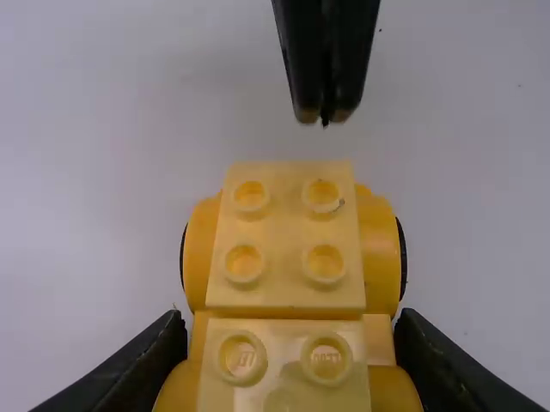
**Question:** Determine how far the end effector tips are from the yellow Lego car at (284, 288).
1) 3.4 centimetres 2) 7.4 centimetres
**Answer:** 1

